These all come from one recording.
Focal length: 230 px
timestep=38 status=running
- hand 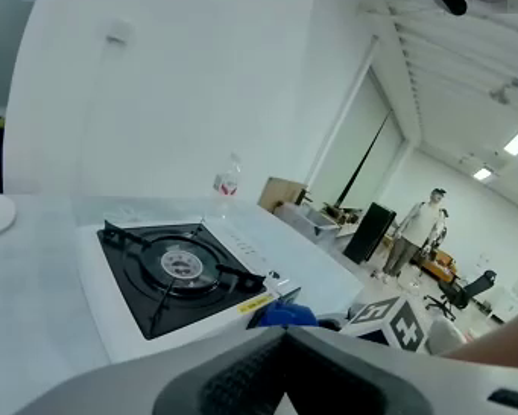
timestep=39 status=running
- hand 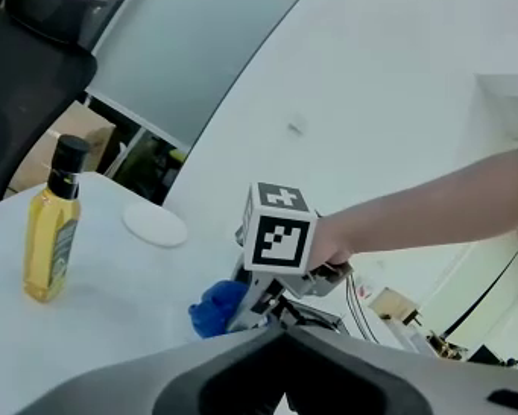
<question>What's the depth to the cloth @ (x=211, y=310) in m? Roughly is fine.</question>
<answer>0.3 m</answer>
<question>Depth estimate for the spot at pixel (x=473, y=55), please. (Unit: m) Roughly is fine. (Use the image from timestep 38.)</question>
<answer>1.4 m</answer>
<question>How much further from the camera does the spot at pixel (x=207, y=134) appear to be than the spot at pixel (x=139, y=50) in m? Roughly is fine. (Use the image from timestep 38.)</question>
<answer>0.5 m</answer>
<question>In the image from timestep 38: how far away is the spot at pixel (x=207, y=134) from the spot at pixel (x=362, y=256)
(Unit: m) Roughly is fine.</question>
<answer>3.1 m</answer>
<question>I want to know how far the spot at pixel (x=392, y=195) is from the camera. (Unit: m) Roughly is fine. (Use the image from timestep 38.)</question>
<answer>4.9 m</answer>
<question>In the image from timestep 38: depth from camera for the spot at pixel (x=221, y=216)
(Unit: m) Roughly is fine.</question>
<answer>0.7 m</answer>
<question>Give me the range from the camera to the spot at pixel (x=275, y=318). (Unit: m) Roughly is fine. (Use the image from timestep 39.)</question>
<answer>0.4 m</answer>
